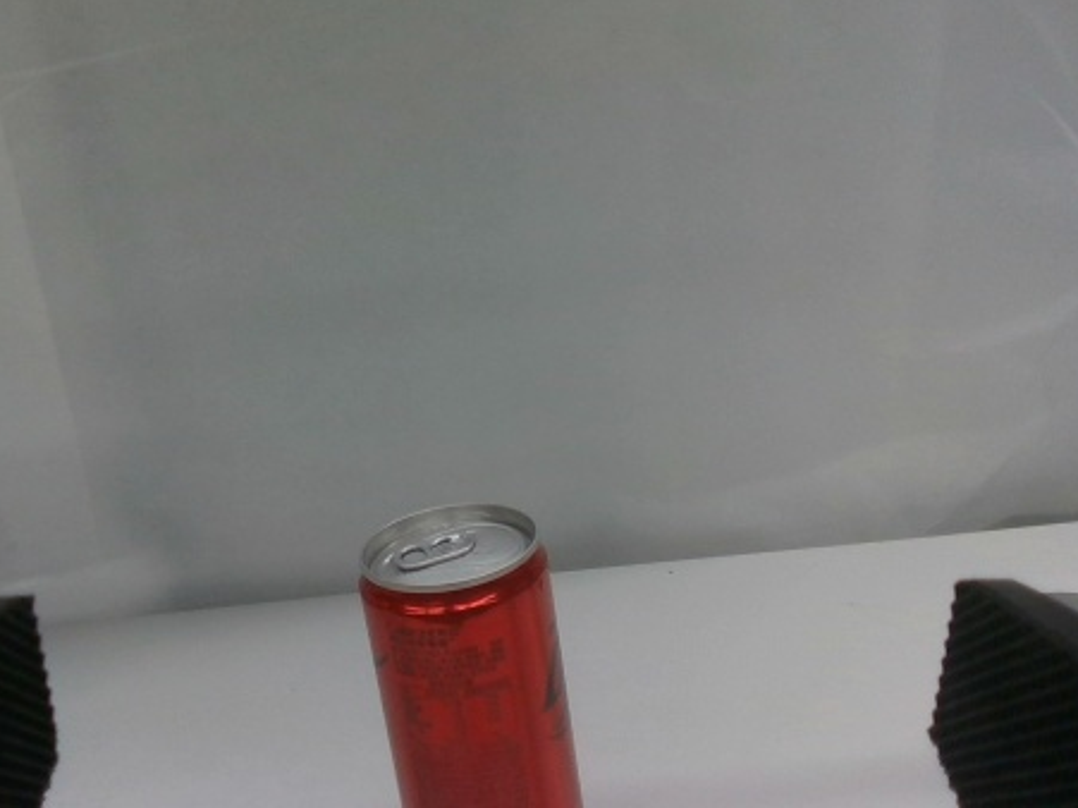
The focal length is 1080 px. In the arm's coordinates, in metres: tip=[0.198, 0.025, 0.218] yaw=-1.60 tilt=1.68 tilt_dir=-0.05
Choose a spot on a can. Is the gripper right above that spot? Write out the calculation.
Can: at (469, 660)
Where the gripper would land: below the image
Gap right in the image ≈ -0.015 m
Gap up in the image ≈ 0.157 m
Image right, in the arm's axes = (cos(yaw), sin(yaw)) = (cos(-1.60), sin(-1.60)) = (-0.029, -1.000)
Image up, in the arm's axes = (-sin(yaw), cos(yaw)) = (1.000, -0.029)
Move = gap right · image right + gap up · image up = -0.015 · (-0.029, -1.000) + 0.157 · (1.000, -0.029) = (0.157, 0.010) m
Goal = tip + move = (0.198, 0.025) + (0.157, 0.010) = (0.355, 0.035) m
Length of the move = √(0.157² + 0.010²) = 0.157 m
Lined up (within 0.02 m)? 0.157 ≥ 0.02, so no
